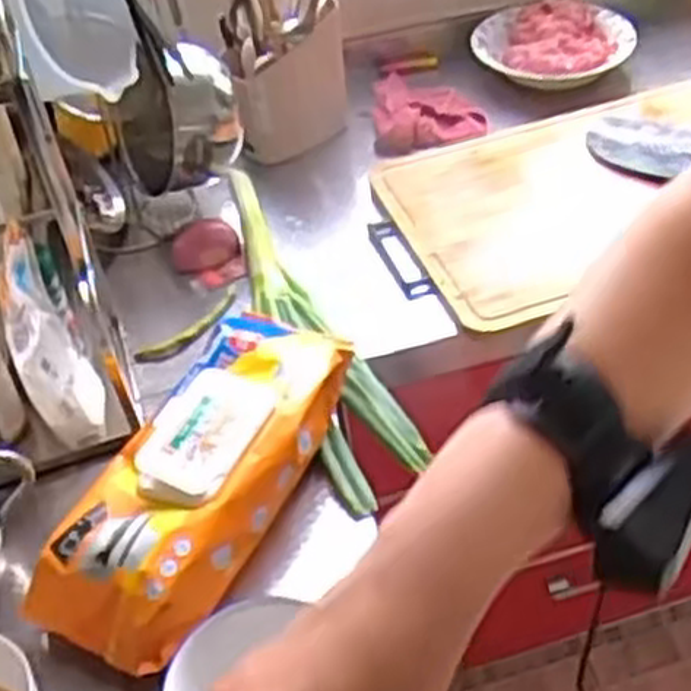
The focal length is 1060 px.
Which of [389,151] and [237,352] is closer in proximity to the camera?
[237,352]

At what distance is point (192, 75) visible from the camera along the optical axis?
1097mm

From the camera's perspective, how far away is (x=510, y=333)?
991mm

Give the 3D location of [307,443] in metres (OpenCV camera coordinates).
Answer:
(-0.029, 0.077, 0.856)

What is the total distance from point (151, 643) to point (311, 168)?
2.088 feet

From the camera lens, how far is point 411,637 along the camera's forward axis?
38.1 cm

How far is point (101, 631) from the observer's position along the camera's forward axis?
76.1 cm

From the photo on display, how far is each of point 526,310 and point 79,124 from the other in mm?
522

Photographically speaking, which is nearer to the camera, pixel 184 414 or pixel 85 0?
pixel 184 414

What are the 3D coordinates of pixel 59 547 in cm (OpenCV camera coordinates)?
(-20.2, 14.1, 78.1)

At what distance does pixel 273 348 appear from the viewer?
2.934 ft

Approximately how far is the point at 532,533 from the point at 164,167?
2.669 feet

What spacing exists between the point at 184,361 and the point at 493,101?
0.547 m

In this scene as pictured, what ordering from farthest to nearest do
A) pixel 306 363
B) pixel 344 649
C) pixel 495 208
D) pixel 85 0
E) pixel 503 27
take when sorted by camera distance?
pixel 503 27
pixel 495 208
pixel 85 0
pixel 306 363
pixel 344 649

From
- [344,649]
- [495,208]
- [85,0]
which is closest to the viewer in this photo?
[344,649]

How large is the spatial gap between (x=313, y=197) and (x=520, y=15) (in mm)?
458

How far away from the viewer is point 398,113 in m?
1.268

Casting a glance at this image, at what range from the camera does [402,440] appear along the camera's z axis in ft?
3.022

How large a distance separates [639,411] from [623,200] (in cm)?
71.2

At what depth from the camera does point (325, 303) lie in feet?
4.040

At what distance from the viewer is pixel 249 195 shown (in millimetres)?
1180

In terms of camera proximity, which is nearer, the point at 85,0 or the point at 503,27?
the point at 85,0

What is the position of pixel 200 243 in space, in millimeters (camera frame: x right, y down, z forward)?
(-150, -108, 1110)
